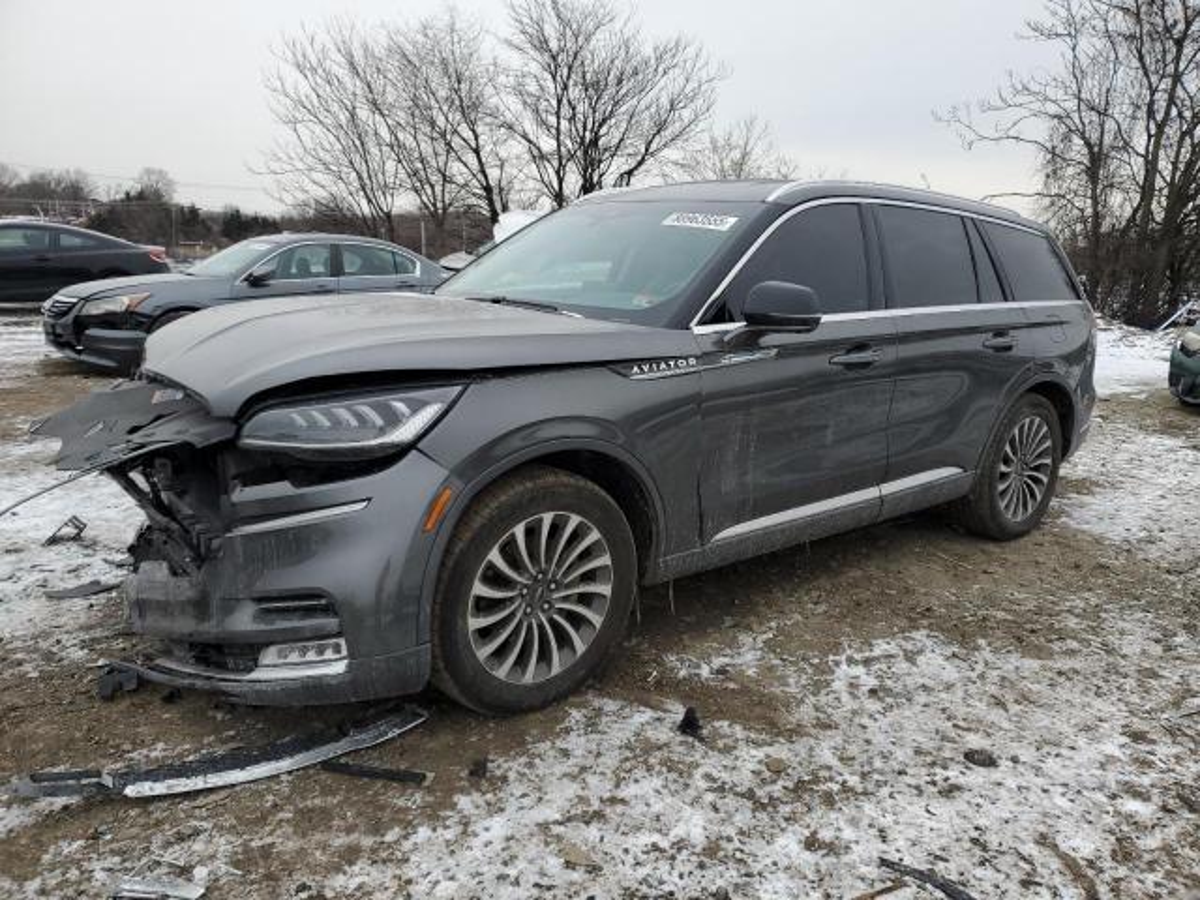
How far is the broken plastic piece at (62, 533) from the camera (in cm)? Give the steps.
Edges: (44, 546), (78, 516)
Actual size ~ 22.6 cm
Size in the image = sqrt((78 - 44)**2 + (546 - 516)**2) = 45 px
Focal length ~ 880 px
Depth = focal length * actual size / size in the image = 880 * 22.6 / 45 = 442.0 cm
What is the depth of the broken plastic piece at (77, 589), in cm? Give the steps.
Edges: (46, 598), (119, 582)
Actual size ~ 31.2 cm
Size in the image = sqrt((119 - 46)**2 + (598 - 582)**2) = 75 px
Depth = focal length * actual size / size in the image = 880 * 31.2 / 75 = 366.1 cm
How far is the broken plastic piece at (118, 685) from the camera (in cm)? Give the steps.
Edges: (96, 683), (140, 683)
Actual size ~ 14.7 cm
Size in the image = 140 - 96 = 44 px
Depth = focal length * actual size / size in the image = 880 * 14.7 / 44 = 294.0 cm
